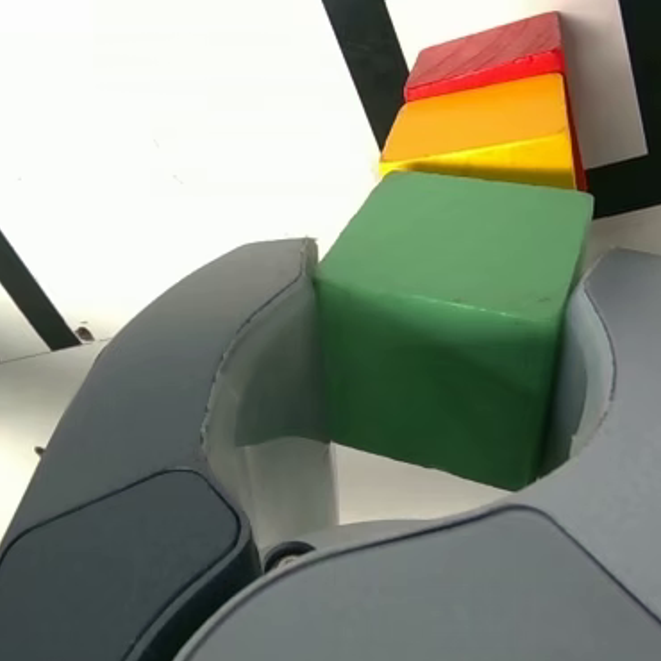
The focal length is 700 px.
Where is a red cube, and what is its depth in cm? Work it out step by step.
Position in the image: (493, 58)
Opposite edges: (411, 69), (564, 40)
Span in the image = sqrt((564 - 411)^2 + (69 - 40)^2) = 156 px
Physical span ≈ 4.1 cm
Depth = focal length * physical span / span in the image = 700 * 4.1 / 156 = 18.4 cm
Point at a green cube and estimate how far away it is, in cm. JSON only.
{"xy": [458, 322], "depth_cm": 10.4}
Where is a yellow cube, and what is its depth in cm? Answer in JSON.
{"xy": [493, 129], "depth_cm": 14.6}
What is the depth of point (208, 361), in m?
0.091
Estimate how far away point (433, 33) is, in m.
0.209
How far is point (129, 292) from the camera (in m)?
0.301
